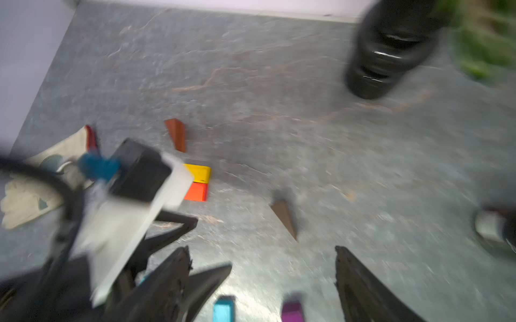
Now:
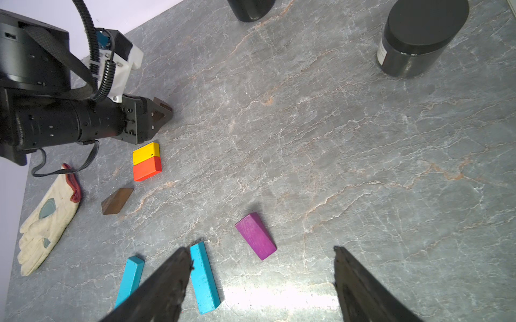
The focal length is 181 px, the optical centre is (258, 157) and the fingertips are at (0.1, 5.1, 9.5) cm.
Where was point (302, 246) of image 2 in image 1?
out of view
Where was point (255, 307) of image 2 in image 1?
out of view
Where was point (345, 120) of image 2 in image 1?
[419, 261]
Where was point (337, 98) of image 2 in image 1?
[419, 233]
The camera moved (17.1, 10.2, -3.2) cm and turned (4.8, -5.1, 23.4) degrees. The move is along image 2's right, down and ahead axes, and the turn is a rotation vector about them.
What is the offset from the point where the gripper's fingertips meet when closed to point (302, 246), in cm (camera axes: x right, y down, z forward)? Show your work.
Match in image 1: out of view, so can't triangulate
Depth by eye ≈ 25.3 cm
Right of the camera ≈ 6.2 cm
Down from the camera ≈ 11.6 cm
From the fingertips = (right, down, depth) - fingertips = (6.2, 11.6, 25.3) - (0.1, 5.1, 9.5) = (6.1, 6.5, 15.8) cm
Between the fingers? no
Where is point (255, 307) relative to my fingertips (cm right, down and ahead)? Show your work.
Match in image 1: out of view, so can't triangulate
Depth by eye ≈ 26.0 cm
Right of the camera ≈ -0.5 cm
Down from the camera ≈ 20.2 cm
From the fingertips = (right, down, depth) - fingertips = (-0.5, 20.2, 26.0) - (0.1, 5.1, 9.5) = (-0.6, 15.1, 16.5) cm
Between the fingers? no
